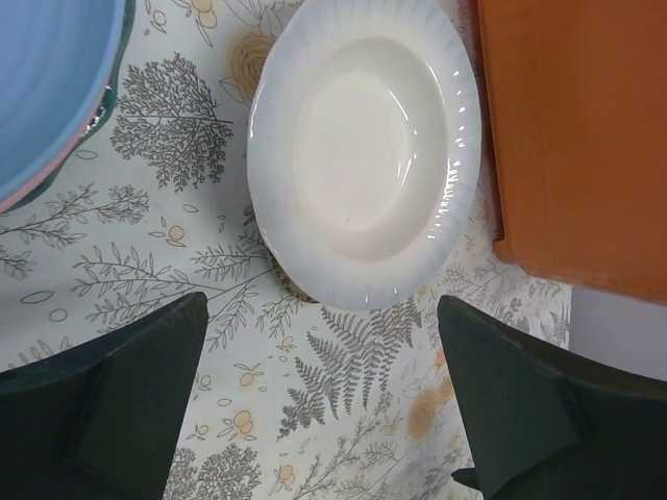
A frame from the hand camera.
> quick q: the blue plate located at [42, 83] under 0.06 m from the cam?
no
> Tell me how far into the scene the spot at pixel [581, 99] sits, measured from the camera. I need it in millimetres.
292 mm.
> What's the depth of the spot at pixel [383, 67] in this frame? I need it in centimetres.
The camera is 24.2 cm from the spot at pixel [383, 67].
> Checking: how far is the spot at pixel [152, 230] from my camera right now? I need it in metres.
0.196 m.
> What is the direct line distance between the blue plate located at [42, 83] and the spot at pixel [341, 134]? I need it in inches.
Roughly 6.0 in in a straight line.
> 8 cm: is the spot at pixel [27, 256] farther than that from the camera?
yes
